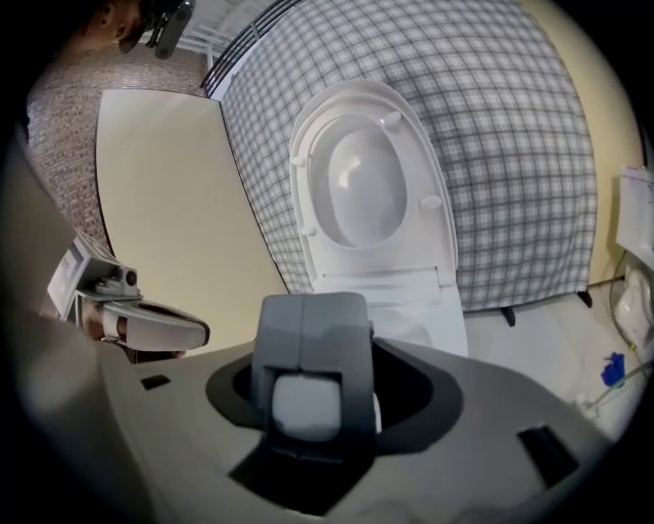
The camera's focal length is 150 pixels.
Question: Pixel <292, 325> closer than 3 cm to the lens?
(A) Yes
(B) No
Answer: (B) No

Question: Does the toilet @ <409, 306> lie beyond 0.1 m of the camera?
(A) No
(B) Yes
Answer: (B) Yes

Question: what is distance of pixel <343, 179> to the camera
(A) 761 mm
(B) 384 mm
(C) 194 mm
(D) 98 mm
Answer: (B) 384 mm

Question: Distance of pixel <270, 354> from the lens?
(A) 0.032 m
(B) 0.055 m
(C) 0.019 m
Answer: (B) 0.055 m

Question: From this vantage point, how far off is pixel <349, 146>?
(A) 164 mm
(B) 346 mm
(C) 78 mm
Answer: (B) 346 mm

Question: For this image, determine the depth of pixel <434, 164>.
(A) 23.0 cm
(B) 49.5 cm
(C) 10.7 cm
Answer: (A) 23.0 cm

